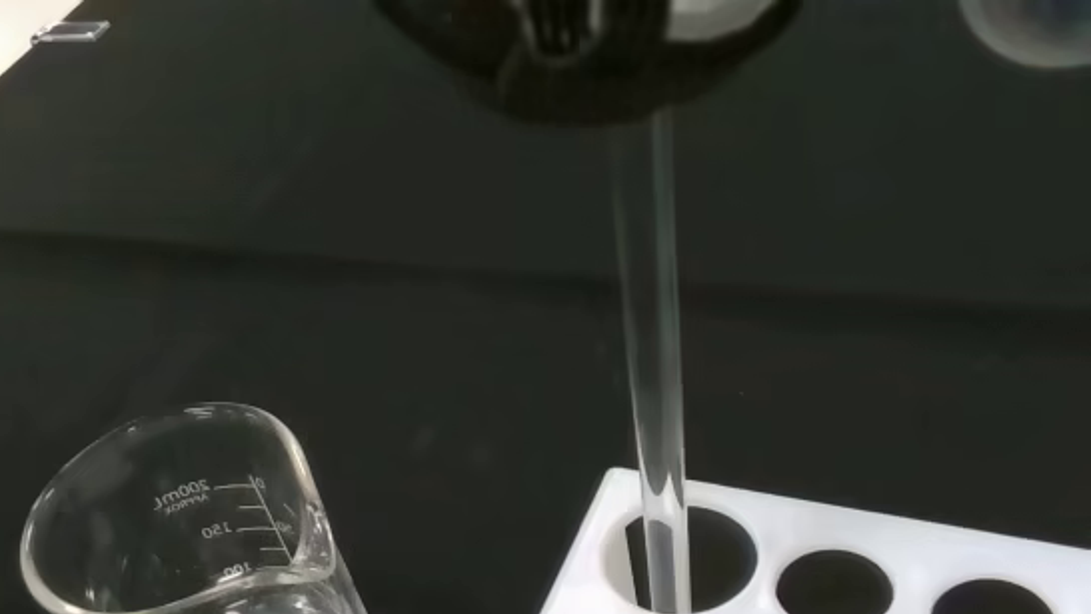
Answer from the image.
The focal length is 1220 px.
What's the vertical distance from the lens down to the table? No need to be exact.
286 millimeters
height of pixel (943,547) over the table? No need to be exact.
88 millimeters
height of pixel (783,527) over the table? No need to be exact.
88 millimeters
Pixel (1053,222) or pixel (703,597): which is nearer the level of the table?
pixel (1053,222)
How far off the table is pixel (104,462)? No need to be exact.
93 millimeters
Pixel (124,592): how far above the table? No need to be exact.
62 millimeters
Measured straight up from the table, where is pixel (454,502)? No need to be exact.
0 millimeters
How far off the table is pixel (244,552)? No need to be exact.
46 millimeters
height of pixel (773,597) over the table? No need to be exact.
88 millimeters
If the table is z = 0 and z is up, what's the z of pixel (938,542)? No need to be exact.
88 millimeters
